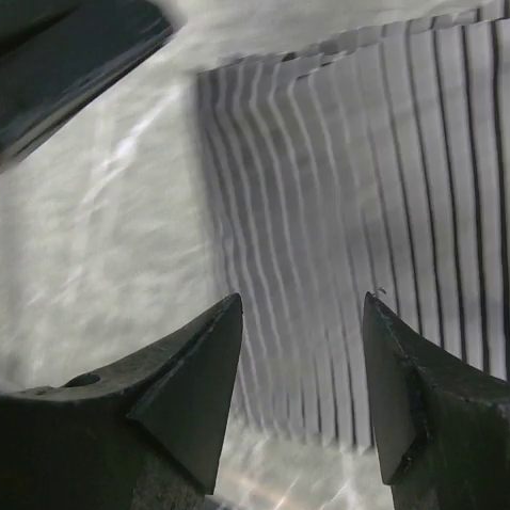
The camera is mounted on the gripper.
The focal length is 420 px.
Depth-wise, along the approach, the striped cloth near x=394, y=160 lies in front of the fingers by 96 mm.
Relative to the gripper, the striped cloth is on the right.
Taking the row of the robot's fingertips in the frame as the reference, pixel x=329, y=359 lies below it.
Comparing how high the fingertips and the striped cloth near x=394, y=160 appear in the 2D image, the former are lower.
